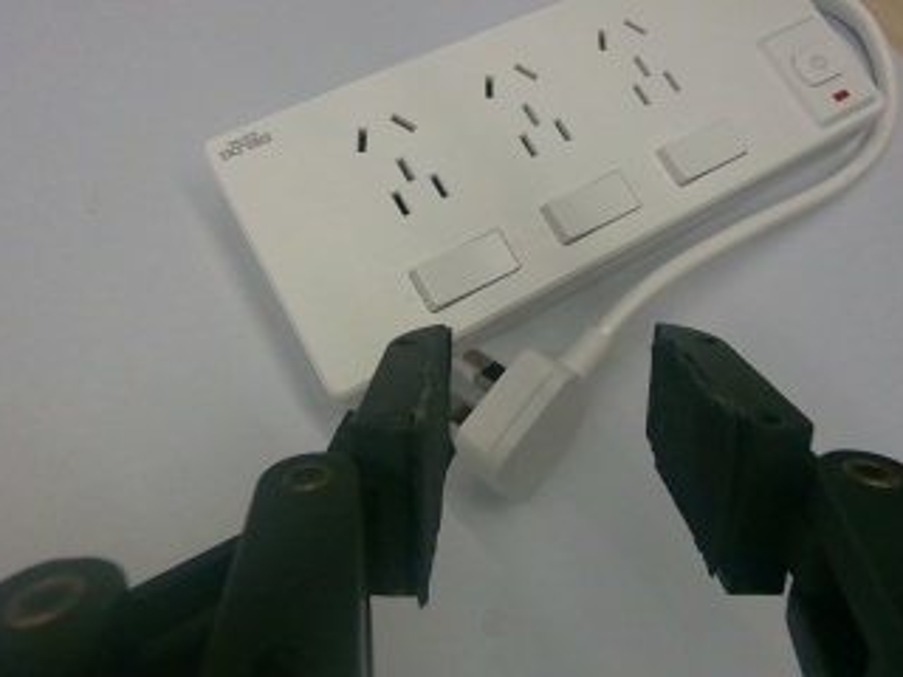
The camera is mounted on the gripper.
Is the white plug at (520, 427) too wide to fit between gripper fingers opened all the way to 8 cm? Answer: Nope
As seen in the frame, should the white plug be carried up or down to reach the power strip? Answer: Up
